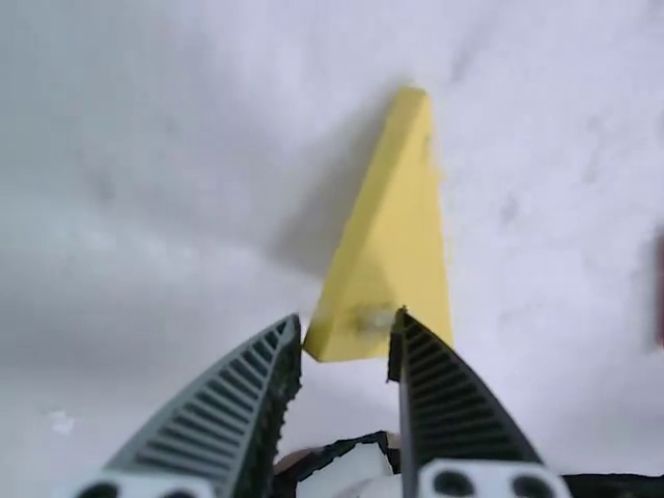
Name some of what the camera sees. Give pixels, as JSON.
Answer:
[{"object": "yellow triangle", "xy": [390, 250]}]

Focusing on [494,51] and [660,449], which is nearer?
[494,51]

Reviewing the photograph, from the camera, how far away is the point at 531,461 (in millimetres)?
80

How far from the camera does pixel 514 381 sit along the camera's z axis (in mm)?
193

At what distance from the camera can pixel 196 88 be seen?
10.6 cm

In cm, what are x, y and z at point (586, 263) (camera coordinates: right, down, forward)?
(8.3, 0.4, 15.2)

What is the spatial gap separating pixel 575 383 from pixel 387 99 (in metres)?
0.154

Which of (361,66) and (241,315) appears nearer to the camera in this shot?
(361,66)

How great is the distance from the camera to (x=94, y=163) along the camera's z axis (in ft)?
0.379

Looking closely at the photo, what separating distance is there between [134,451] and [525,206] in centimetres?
11.5

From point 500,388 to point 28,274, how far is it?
176 millimetres

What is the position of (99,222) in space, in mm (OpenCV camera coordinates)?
(-63, -7, 127)

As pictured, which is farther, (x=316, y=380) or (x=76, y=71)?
(x=316, y=380)

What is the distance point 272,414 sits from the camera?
0.318 ft

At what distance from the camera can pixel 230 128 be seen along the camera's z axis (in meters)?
0.112

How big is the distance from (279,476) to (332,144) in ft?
0.560

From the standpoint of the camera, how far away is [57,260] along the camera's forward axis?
134mm

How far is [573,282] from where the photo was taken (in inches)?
6.23
